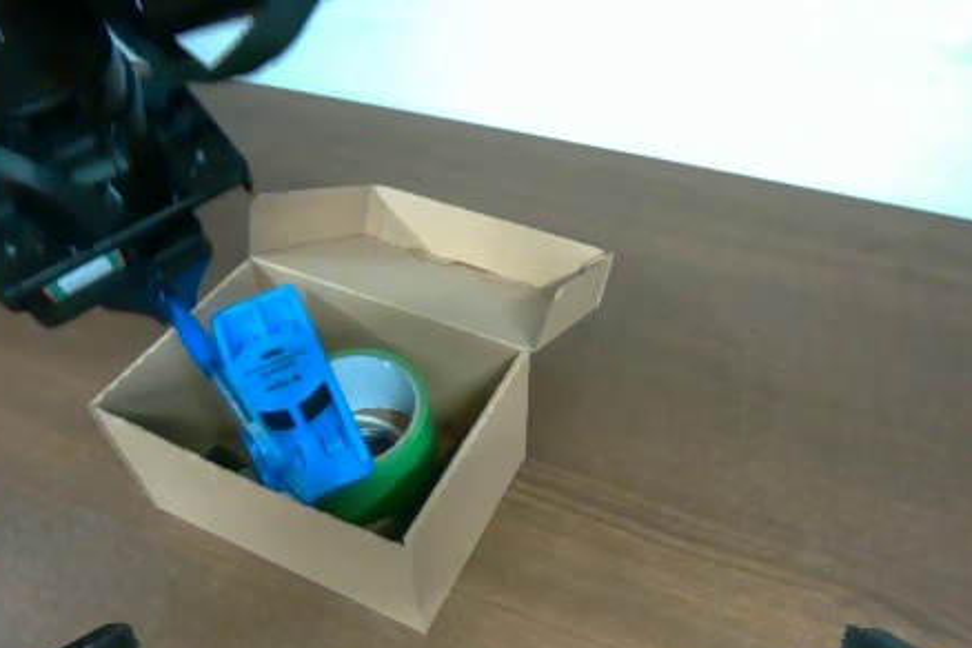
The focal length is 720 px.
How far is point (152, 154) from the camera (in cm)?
26.7
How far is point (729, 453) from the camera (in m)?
0.48
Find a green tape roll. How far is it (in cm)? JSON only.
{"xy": [380, 380], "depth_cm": 43.2}
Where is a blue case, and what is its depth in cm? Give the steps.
Position in the image: (271, 351)
Edges: (250, 414), (334, 377)
Apparent size = sqrt((334 - 250)^2 + (414 - 377)^2) = 92 px
Real size: about 4.6 cm
Depth = focal length * real size / apparent size = 720 * 4.6 / 92 = 36.0 cm
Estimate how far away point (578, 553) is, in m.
0.43
